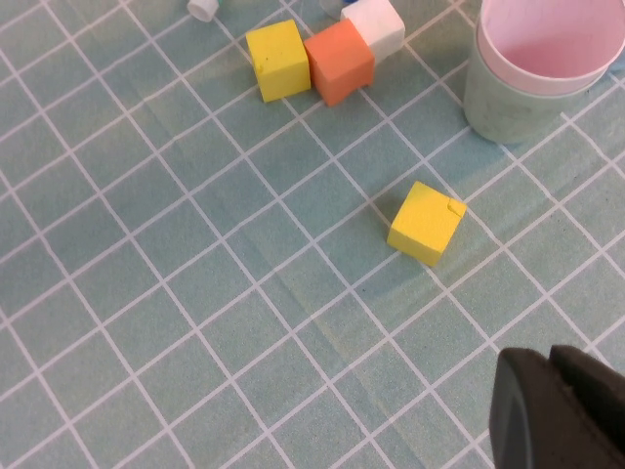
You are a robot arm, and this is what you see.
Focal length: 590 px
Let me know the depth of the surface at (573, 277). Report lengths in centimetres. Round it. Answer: From the viewpoint of this photo, the surface at (573, 277) is 38 cm away.
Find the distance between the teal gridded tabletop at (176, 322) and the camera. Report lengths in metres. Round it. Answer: Relative to the camera, the teal gridded tabletop at (176, 322) sits at a depth of 0.38 m.
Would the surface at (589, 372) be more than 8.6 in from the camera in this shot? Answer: No
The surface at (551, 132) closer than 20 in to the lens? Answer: Yes
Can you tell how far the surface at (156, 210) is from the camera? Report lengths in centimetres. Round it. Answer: From where the picture was taken, the surface at (156, 210) is about 41 cm away.
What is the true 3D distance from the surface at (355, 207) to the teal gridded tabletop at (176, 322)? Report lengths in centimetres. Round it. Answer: The actual distance between the surface at (355, 207) and the teal gridded tabletop at (176, 322) is close to 14 cm.
